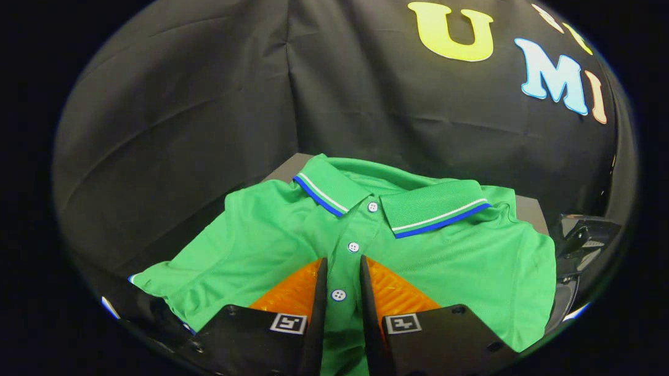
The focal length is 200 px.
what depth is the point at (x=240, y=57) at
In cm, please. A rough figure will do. 48
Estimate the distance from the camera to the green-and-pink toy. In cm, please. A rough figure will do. not in this picture
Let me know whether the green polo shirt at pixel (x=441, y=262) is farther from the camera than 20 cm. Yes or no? no
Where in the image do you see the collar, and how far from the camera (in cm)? (x=331, y=189), 21 cm
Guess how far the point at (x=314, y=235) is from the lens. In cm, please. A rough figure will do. 17
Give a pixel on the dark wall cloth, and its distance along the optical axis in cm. (x=196, y=108), 46 cm
